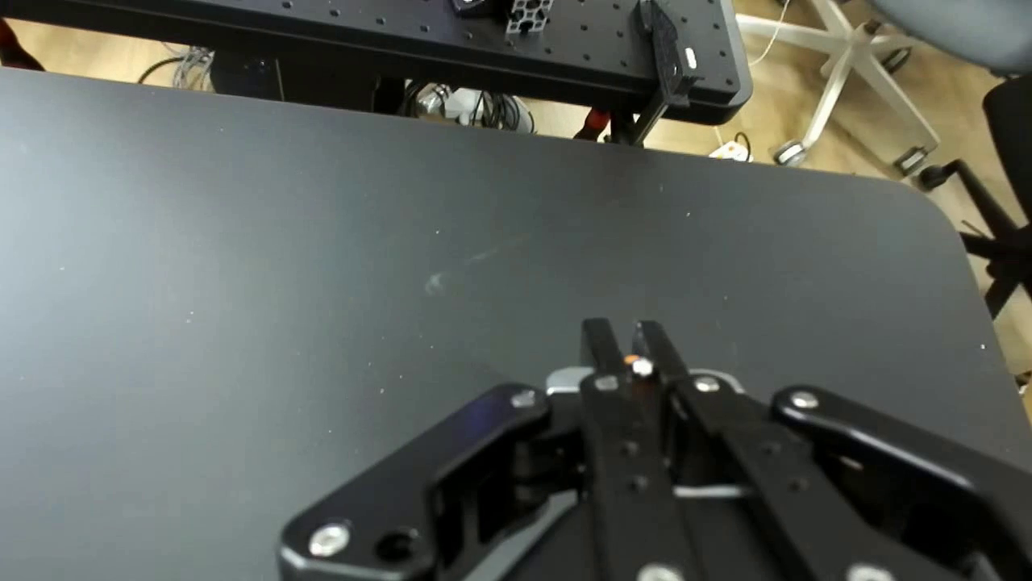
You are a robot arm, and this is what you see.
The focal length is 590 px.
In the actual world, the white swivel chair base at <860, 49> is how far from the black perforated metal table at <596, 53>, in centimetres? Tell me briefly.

My estimate is 150 cm.

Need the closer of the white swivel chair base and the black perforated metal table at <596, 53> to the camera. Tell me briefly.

It's the black perforated metal table.

